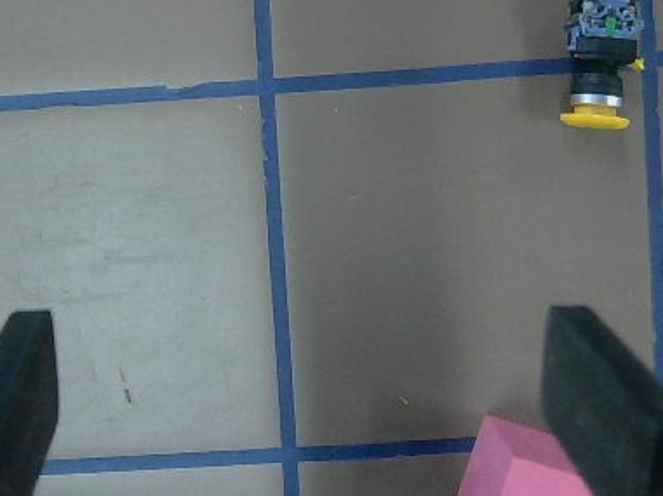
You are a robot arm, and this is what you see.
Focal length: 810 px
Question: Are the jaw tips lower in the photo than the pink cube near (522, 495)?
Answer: no

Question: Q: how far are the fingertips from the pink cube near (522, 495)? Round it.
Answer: about 37 cm

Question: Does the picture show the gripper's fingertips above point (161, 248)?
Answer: no

